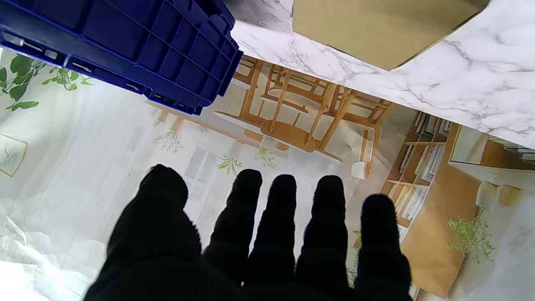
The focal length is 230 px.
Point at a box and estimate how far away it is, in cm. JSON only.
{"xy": [125, 45], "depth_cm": 17.8}
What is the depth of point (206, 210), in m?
0.675
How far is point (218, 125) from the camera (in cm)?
71.7
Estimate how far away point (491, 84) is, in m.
0.226
